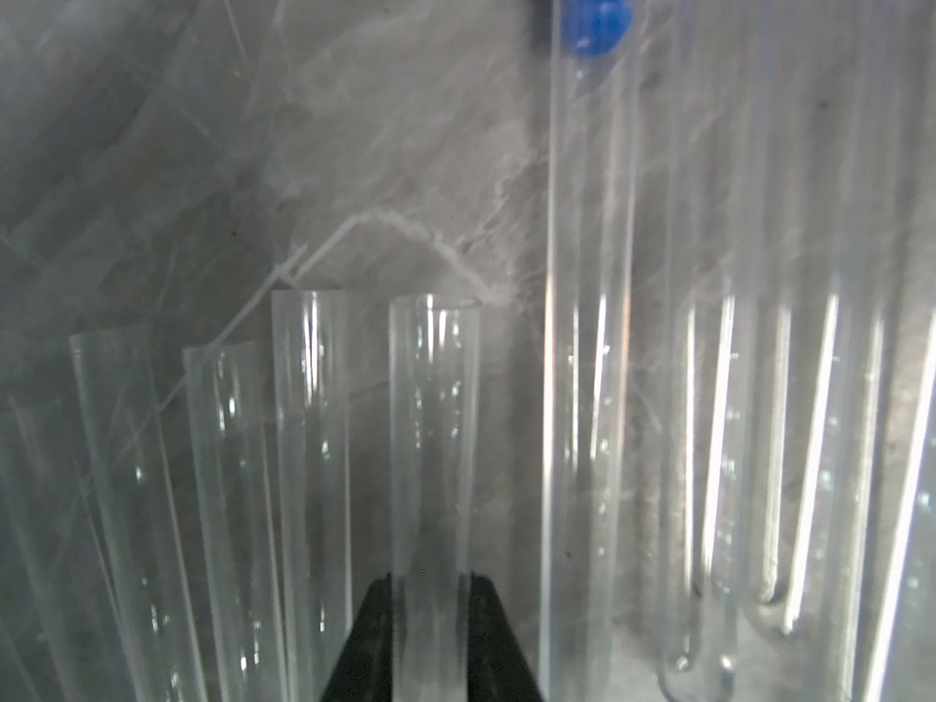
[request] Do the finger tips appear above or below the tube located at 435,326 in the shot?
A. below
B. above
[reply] A.
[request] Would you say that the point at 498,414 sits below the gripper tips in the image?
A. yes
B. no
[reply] B.
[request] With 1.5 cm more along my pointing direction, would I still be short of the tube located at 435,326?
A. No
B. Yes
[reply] B.
